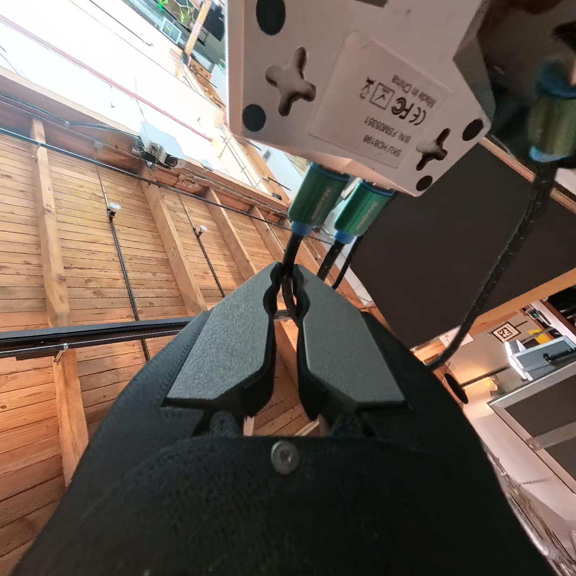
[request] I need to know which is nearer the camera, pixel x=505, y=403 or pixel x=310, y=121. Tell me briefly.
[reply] pixel x=310, y=121
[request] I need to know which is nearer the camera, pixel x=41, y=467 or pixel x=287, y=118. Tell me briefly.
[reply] pixel x=287, y=118
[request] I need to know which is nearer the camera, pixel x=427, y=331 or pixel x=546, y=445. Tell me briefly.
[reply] pixel x=427, y=331
